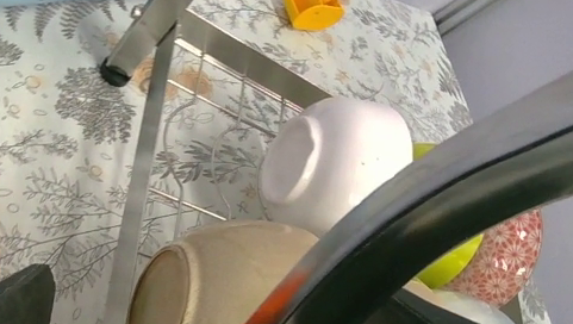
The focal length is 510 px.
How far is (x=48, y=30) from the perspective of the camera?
34.6 centimetres

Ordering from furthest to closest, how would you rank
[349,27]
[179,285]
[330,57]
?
[349,27], [330,57], [179,285]

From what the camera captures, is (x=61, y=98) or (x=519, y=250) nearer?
(x=61, y=98)

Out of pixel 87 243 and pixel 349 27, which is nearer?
pixel 87 243

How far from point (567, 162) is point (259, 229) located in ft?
0.557

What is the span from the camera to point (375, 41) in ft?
2.154

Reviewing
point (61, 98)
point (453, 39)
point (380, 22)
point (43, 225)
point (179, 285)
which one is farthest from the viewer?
point (453, 39)

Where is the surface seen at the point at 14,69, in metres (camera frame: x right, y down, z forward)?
(-0.177, -0.061, 0.317)

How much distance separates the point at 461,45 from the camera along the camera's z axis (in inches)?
32.85

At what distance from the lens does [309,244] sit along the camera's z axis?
0.776ft

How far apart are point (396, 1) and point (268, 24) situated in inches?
11.04

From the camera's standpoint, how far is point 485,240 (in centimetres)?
37.9

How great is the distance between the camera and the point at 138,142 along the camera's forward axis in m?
0.333

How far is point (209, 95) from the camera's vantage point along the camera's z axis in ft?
1.402

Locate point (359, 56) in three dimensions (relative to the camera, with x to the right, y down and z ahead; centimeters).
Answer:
(7.9, -11.9, 61.5)

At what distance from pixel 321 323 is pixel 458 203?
3.7 centimetres

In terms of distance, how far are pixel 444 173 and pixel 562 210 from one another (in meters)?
0.732

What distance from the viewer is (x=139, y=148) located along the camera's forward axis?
0.327 meters

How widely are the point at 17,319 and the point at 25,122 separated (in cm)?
23.3

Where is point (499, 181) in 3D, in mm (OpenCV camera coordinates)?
(31, 3, 82)

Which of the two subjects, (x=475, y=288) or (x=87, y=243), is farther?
(x=475, y=288)

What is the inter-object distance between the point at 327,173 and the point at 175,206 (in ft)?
0.388

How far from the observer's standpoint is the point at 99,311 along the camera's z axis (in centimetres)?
29.0
